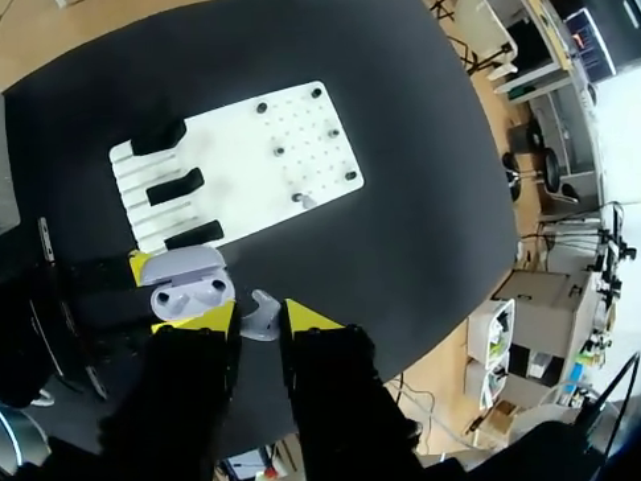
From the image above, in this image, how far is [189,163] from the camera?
28.8 centimetres

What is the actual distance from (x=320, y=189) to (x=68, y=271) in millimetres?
291

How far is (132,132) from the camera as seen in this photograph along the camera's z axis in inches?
10.31

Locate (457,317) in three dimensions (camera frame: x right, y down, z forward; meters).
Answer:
(0.266, 0.153, 0.476)

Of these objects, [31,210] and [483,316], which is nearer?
[31,210]

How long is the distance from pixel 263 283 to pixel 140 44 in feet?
1.204

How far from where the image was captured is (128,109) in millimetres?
256

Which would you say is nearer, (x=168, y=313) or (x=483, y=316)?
(x=168, y=313)

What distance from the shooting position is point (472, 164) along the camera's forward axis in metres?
0.469

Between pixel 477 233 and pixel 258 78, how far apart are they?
465 millimetres

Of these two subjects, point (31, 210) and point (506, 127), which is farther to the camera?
point (506, 127)

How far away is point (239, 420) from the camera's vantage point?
33.7cm

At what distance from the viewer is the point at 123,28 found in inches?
9.15

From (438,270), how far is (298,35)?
431 millimetres

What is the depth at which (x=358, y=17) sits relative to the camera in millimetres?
364

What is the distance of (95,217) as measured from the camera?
25.3 cm

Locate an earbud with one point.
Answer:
(258, 317)

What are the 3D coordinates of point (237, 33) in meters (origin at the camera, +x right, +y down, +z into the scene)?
(-0.105, -0.285, 0.296)
